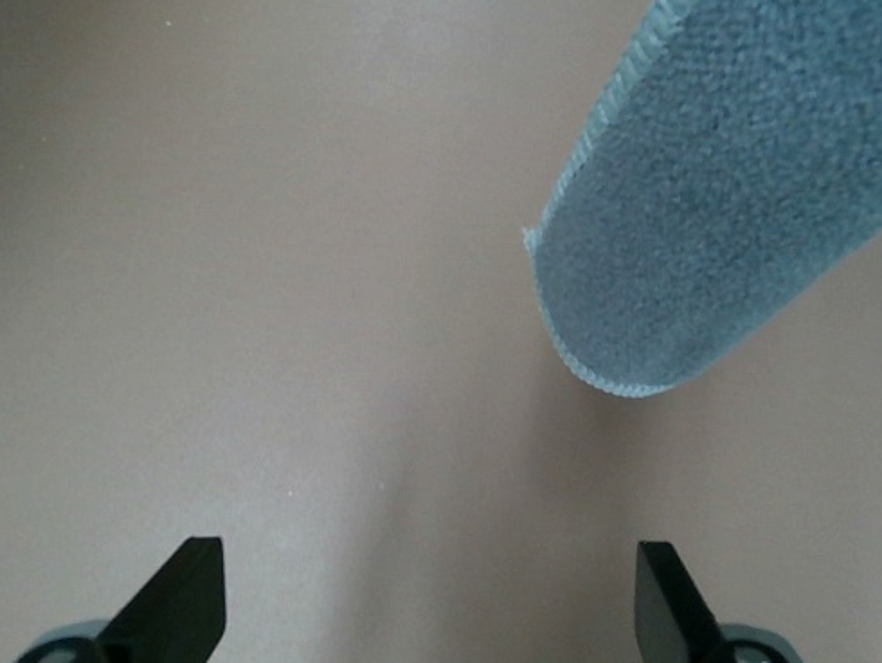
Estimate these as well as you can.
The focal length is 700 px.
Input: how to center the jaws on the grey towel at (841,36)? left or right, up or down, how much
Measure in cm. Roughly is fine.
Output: Right: 8 centimetres and up: 12 centimetres
